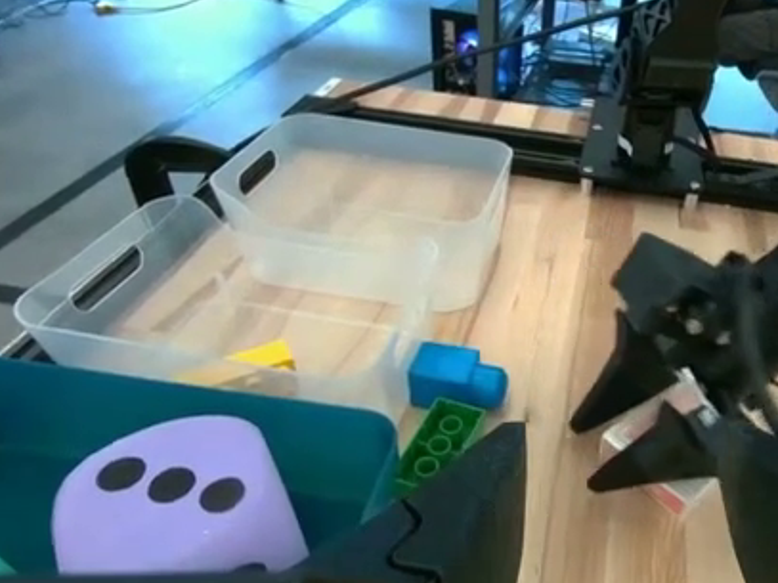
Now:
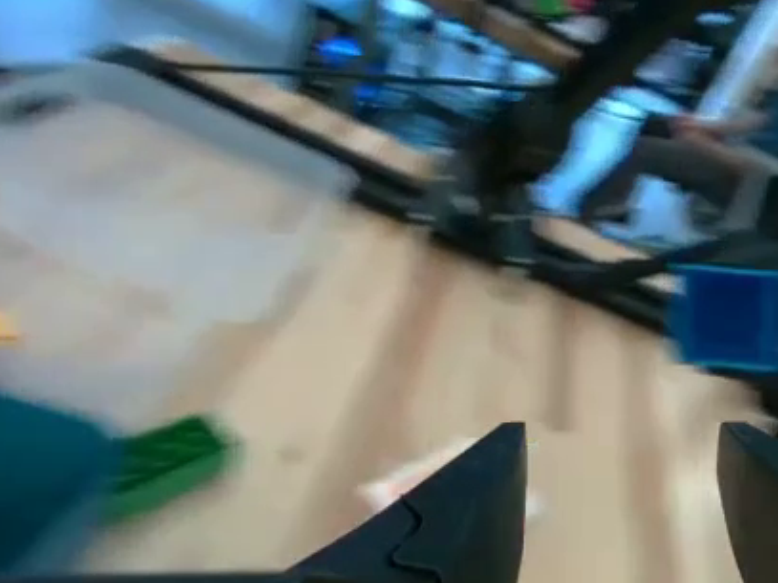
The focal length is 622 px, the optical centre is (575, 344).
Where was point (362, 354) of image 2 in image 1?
[565, 314]
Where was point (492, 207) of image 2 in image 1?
[658, 140]
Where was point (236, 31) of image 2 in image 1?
[382, 61]
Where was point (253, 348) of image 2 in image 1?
[470, 330]
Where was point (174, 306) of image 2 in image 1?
[398, 308]
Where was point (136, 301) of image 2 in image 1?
[368, 310]
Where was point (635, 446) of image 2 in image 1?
out of view
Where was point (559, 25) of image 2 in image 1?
out of view
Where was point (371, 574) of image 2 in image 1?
on the gripper
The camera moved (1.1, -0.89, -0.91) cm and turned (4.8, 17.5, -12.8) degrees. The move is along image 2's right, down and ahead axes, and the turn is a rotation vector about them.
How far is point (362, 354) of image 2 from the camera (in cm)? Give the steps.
In image 1: (565, 314)
Lens distortion: small
Corrected for the turn = (565, 314) rotated by (-4.8, -17.5, 12.8) degrees = (371, 342)
Parallax in y = 342 - 354 = -12 px
Pixels from centre = 342 - 344 = -2 px
Depth = (focal length · move down - pixels from centre · move ahead) / parallax = (622 · (-0.89) - (-2) · (-0.91)) / (-12) = (-553.58 - 1.82) / (-12) = -555.4 / (-12) = 46.3 cm
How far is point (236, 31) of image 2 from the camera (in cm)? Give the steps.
In image 1: (382, 61)
Lens distortion: small
Corrected for the turn = (382, 61) rotated by (-4.8, -17.5, 12.8) degrees = (233, 27)
Parallax in y = 27 - 31 = -4 px, too small to triangulate
Estimated depth ≈ 286.4 cm
